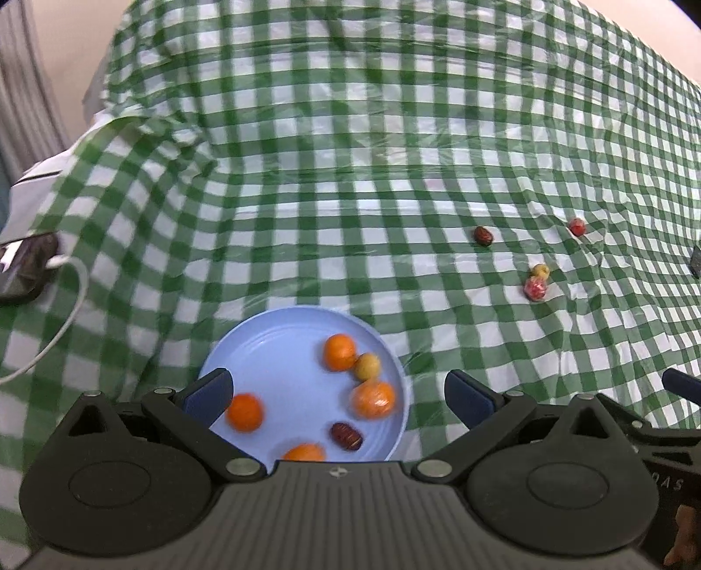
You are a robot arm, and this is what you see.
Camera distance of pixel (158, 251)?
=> 36.6 cm
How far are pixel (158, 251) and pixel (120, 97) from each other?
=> 32.1 cm
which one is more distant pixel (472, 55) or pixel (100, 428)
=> Pixel (472, 55)
